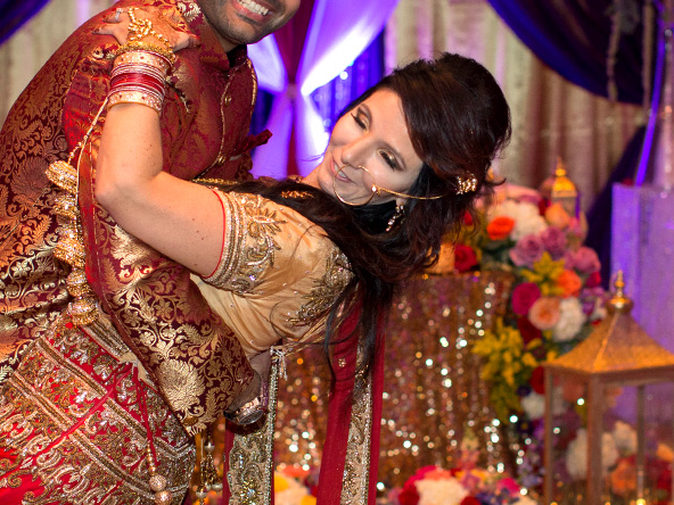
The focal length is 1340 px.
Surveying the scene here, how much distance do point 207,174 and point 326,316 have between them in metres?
0.30

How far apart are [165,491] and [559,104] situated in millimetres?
5171

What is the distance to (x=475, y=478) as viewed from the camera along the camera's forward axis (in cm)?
422

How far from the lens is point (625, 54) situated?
22.1ft

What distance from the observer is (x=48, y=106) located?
2.08 m

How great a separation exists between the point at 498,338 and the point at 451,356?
170 mm

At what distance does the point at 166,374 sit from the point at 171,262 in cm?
16

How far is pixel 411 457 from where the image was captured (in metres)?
4.44

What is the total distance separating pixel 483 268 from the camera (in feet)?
15.0

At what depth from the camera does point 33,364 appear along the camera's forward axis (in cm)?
203

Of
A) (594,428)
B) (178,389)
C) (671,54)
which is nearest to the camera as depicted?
(178,389)

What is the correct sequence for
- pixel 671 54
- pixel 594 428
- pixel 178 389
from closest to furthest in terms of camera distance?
pixel 178 389 < pixel 594 428 < pixel 671 54

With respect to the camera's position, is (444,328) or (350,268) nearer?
(350,268)

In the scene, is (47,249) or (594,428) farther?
(594,428)

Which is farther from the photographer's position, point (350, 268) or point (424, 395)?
point (424, 395)

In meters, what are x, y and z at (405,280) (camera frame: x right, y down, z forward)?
(0.11, 0.05, 2.23)

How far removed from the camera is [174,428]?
2.08 metres

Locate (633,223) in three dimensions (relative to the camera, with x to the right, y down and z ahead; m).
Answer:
(1.30, -0.13, 5.92)

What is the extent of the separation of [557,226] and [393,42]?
2.45m

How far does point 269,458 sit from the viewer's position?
94.8 inches

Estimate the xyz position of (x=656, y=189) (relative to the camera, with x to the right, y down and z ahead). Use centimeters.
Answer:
(139, -28, 587)

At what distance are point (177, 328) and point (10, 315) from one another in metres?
0.31

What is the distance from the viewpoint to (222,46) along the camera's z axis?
2167 millimetres
